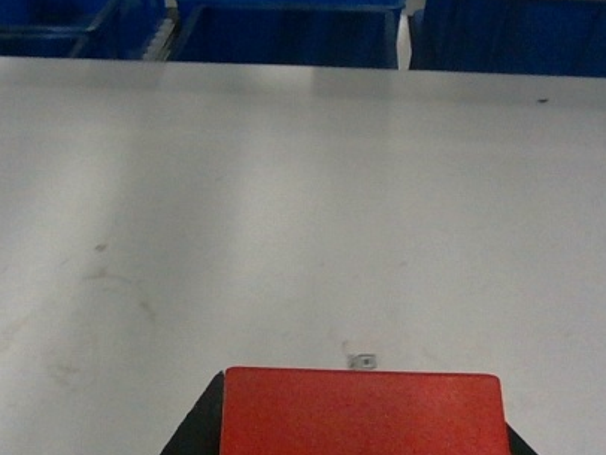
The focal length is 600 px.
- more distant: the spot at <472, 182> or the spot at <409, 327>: the spot at <472, 182>
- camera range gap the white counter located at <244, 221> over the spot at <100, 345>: 53 mm
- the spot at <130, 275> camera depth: 325 mm
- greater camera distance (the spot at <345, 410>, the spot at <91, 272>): the spot at <91, 272>
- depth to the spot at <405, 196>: 363 mm
